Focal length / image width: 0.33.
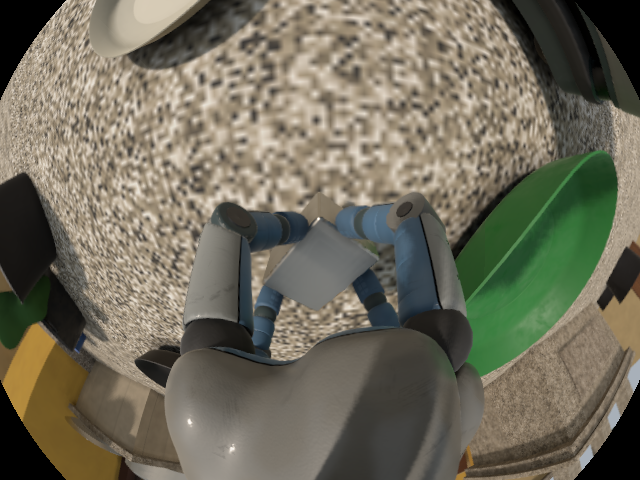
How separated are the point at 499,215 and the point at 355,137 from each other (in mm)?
190

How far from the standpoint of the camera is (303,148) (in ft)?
0.703

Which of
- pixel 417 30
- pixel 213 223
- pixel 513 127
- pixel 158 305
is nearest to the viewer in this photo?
pixel 213 223

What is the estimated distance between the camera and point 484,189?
23.8 cm

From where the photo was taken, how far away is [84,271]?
31.5 cm

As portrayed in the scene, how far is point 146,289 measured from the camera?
334 mm

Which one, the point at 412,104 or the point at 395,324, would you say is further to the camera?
the point at 412,104

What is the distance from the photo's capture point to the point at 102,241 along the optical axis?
0.267 m

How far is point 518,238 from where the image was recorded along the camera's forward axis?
12.8cm

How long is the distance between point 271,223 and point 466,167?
0.265 metres

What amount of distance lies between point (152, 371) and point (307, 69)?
0.956 m

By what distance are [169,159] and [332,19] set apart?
253 mm

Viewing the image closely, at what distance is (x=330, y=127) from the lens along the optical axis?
0.202 m

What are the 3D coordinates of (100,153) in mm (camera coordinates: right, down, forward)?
(-349, -138, 181)

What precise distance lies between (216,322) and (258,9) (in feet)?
0.923

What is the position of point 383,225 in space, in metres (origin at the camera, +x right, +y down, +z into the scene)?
(0.030, -0.007, 0.095)

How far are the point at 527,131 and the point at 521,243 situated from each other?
221 mm

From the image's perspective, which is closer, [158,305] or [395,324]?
[395,324]

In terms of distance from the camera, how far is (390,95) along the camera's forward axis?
0.595ft

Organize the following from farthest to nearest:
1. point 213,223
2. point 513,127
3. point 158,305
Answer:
1. point 158,305
2. point 513,127
3. point 213,223

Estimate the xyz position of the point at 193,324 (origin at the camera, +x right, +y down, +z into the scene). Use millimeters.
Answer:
(-35, 23, 47)

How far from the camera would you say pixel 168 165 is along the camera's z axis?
0.694ft

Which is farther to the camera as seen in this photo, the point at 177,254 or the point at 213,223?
the point at 177,254
